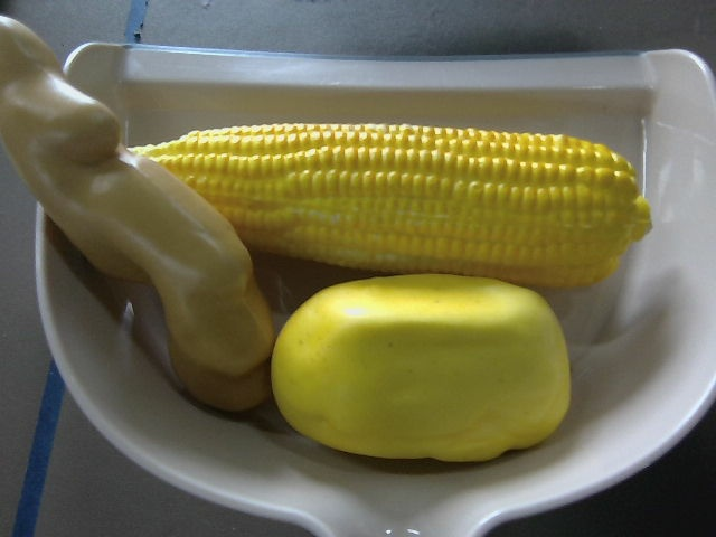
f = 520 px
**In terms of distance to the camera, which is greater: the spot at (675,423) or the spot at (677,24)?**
That would be the spot at (677,24).

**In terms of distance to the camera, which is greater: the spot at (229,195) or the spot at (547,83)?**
That would be the spot at (547,83).

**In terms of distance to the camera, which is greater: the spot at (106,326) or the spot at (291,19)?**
That would be the spot at (291,19).

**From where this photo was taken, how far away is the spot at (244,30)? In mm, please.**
About 297 mm.

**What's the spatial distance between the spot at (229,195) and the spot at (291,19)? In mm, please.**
Looks like 175 mm.

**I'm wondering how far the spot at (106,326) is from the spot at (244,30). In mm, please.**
Just about 200 mm.

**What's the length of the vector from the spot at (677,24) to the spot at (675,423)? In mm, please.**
The distance is about 237 mm.

